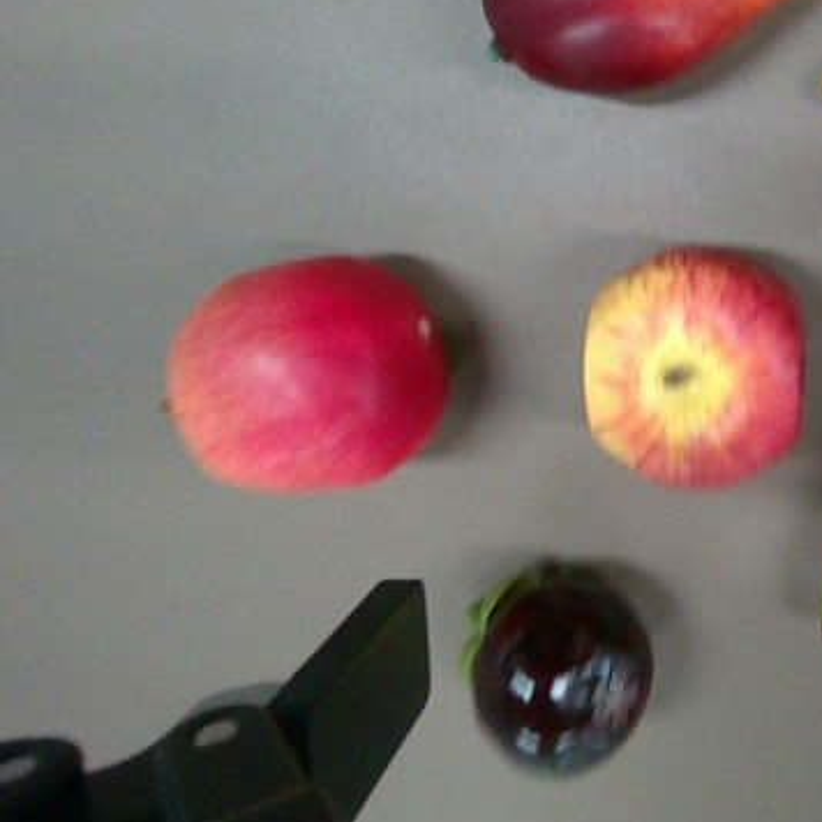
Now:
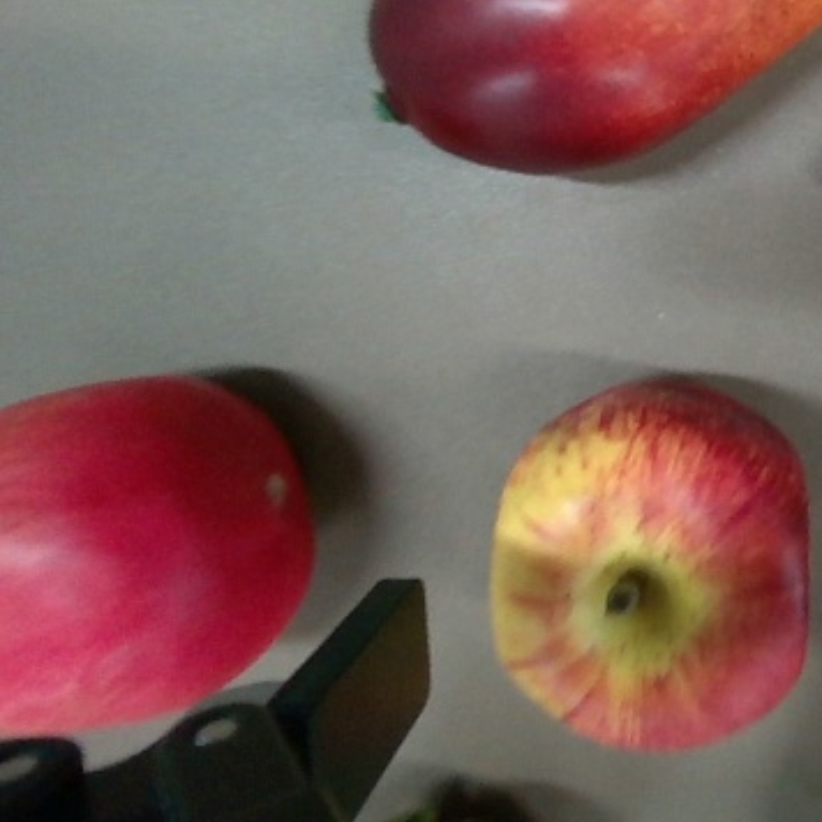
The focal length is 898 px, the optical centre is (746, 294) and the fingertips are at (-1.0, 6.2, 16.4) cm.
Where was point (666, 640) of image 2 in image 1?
[704, 405]
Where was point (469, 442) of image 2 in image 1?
[556, 302]
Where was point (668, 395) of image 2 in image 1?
[701, 251]
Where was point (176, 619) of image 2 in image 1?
[370, 409]
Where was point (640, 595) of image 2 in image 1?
[686, 375]
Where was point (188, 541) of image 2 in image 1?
[374, 357]
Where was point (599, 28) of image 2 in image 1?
out of view
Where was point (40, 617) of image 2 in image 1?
[286, 403]
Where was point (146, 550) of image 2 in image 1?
[349, 361]
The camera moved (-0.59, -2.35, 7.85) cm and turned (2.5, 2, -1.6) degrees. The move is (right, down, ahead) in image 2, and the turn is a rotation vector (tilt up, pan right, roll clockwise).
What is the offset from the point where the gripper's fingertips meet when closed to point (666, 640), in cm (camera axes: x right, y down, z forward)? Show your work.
Same point in image 1: (704, 405)
Lens distortion: small
Corrected for the turn = (704, 405) rotated by (-2.5, -2, 1.6) degrees = (668, 444)
Parallax in y = 444 − 640 = -196 px
Pixels from centre = 444 − 294 = 150 px
Depth = (focal length × move down − pixels from centre × move ahead) / parallax = (898 × (-2.35) − 150 × 7.85) / (-196) = (-2110.3 − 1177.5) / (-196) = -3287.8 / (-196) = 16.8 cm
Right of the camera = (x − centre x) × depth / focal length = (666 − 746) × 16.8 / 898 = -1.5 cm
Down from the camera = (y − centre y) × depth / focal length = (640 − 294) × 16.8 / 898 = 6.5 cm
Offset = (right, down, depth) − fingertips = (-1.5, 6.5, 16.8) − (-1.0, 6.2, 16.4) = (-0.5, 0.3, 0.4) cm
Would closing now pinch that exact spot? yes
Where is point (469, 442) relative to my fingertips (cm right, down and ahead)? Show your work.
Same point in image 1: (556, 302)
Lens distortion: small
Corrected for the turn = (556, 302) rotated by (-2.5, -2, 1.6) degrees = (522, 336)
Parallax in y = 336 − 442 = -106 px
Pixels from centre = 336 − 294 = 42 px
Depth = (focal length × move down − pixels from centre × move ahead) / parallax = (898 × (-2.35) − 42 × 7.85) / (-106) = (-2110.3 − 329.7) / (-106) = -2440 / (-106) = 23.0 cm
Right of the camera = (x − centre x) × depth / focal length = (469 − 746) × 23.0 / 898 = -7.1 cm
Down from the camera = (y − centre y) × depth / focal length = (442 − 294) × 23.0 / 898 = 3.8 cm
Offset = (right, down, depth) − fingertips = (-7.1, 3.8, 23.0) − (-1.0, 6.2, 16.4) = (-6.1, -2.4, 6.6) cm
Would closing now pinch that exact spot? no
